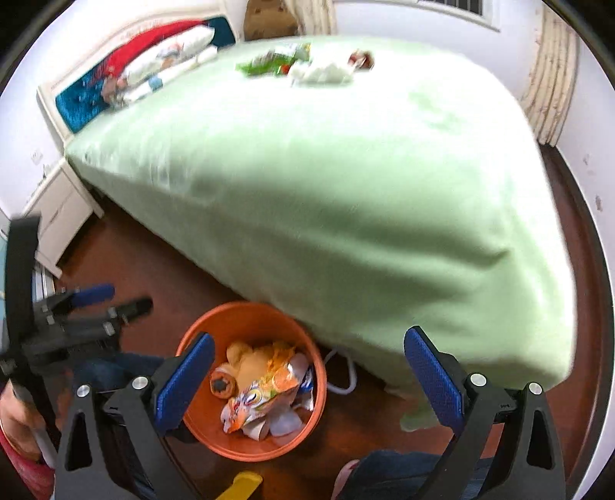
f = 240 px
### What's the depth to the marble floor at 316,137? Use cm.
not visible

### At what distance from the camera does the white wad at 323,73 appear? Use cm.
20.4cm

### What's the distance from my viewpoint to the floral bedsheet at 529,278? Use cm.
not found

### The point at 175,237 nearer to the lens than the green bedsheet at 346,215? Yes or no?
no

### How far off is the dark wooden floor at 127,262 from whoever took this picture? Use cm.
81.5cm

